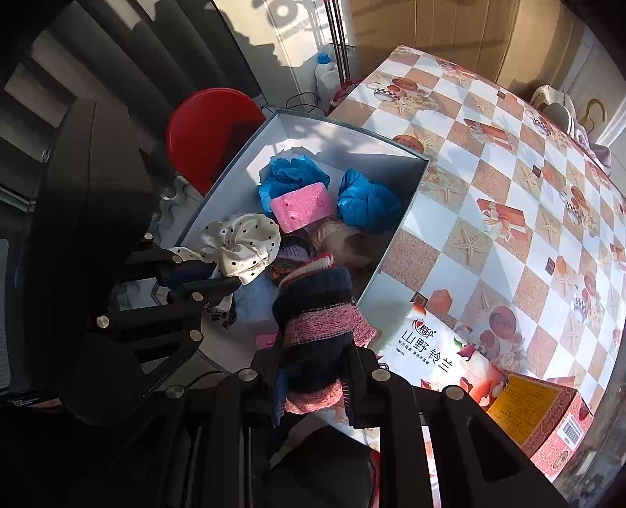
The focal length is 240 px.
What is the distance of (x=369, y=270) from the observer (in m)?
0.274

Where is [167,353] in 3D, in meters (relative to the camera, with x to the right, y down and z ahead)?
(-0.075, 0.044, 0.100)

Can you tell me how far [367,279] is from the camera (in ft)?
0.915

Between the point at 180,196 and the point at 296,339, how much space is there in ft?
4.071

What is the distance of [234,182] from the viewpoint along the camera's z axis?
0.909 feet

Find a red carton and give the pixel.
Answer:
(544, 414)

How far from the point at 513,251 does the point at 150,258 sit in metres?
0.413

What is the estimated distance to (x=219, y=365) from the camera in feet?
0.681

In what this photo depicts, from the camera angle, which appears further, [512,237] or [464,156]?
[464,156]

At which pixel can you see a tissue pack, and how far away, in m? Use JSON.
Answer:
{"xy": [442, 352], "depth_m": 0.204}

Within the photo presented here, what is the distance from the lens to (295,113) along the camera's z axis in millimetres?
261

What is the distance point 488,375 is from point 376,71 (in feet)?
1.843

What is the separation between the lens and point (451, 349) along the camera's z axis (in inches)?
7.99

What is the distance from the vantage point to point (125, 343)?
0.081m

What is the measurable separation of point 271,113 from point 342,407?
1296 millimetres

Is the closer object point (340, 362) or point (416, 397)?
point (416, 397)

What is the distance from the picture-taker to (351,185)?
245 mm

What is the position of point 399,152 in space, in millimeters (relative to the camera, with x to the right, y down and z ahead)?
(92, -126, 232)

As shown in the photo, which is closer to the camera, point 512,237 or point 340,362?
point 340,362

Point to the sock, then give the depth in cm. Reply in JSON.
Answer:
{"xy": [317, 332], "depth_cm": 9.4}
